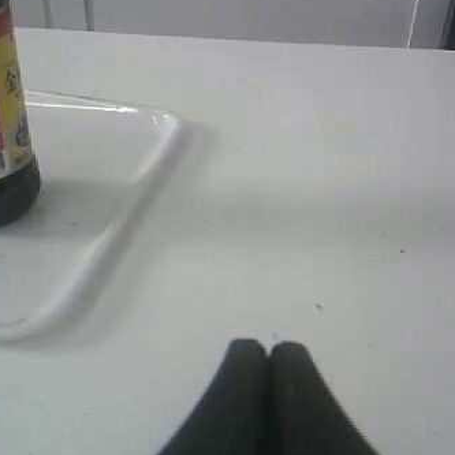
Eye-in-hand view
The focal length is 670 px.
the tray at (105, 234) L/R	left
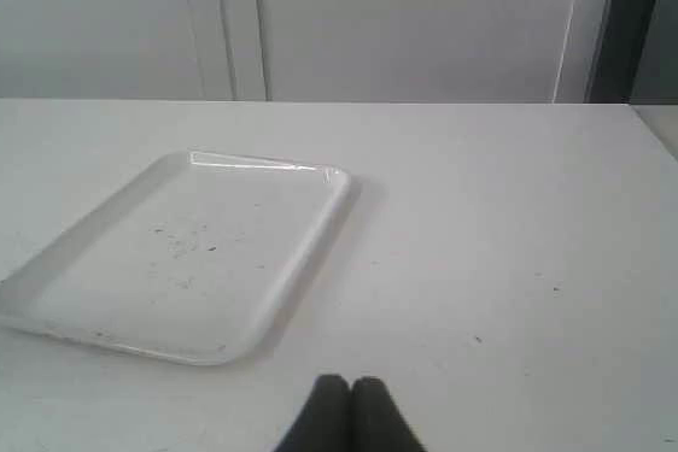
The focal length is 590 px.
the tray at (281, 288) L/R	left
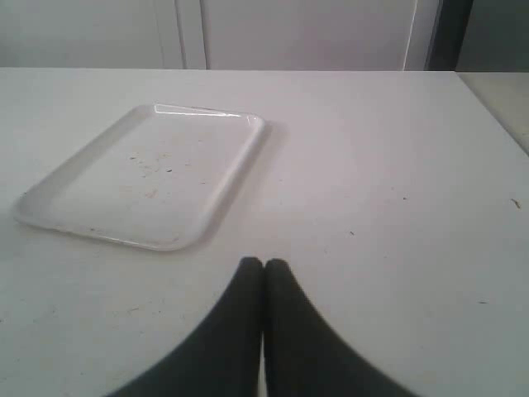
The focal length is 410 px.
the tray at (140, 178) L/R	left
